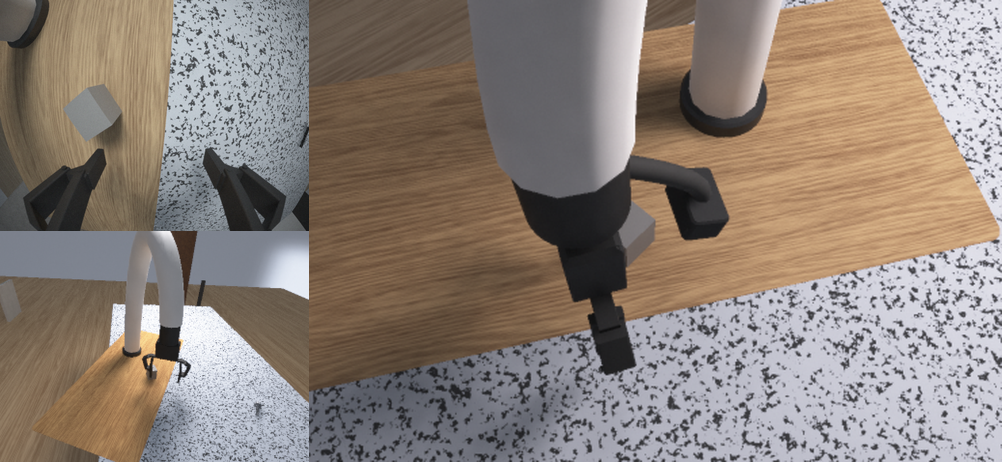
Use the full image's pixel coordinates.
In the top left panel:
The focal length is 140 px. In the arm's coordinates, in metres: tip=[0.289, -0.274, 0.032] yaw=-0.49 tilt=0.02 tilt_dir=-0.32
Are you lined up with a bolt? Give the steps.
Bolt: at (305, 134)
Spot straight below the gripper: (153, 139)
Offset right in the picture ≈ 0.330 m
Offset up in the picture ≈ -0.013 m, ignoring height (the point only appears above the landing spot because of the viewpoint)
Picture right, in the arm's axes = (cos(yaw), sin(yaw)) = (cos(-0.49), sin(-0.49)) = (0.882, -0.471)
Picture up, in the arm's axes = (-sin(yaw), cos(yaw)) = (0.471, 0.882)
Move = offset right × picture right + offset up × picture up = 0.330 × (0.882, -0.471) + (-0.013) × (0.471, 0.882) = (0.285, -0.167) m
Target = tip + move = (0.289, -0.274) + (0.285, -0.167) = (0.574, -0.441) m
Distance to move = √(0.285² + (-0.167)²) = 0.330 m
Lined up (within 0.02 m)? 0.330 ≥ 0.02, so no
